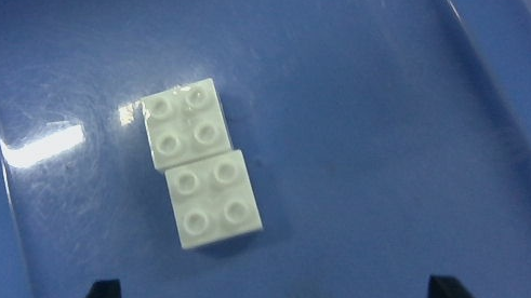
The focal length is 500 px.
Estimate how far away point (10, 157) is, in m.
0.228
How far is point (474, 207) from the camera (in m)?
0.203
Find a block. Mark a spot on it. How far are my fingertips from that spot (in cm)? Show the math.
Where the fingertips would meet: at (272, 293), depth ≈ 16.0 cm
Block: at (212, 195), depth ≈ 19.6 cm
Forward = object depth − fingertip depth = 19.6 − 16.0 = 3.6 cm
Right of the fingertips ≈ -2.1 cm
Down from the fingertips ≈ -2.5 cm
Straight-line distance = √(forward² + right² + down²) = √(3.6² + (-2.1)² + (-2.5)²) = 4.9 cm
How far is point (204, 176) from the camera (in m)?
0.198
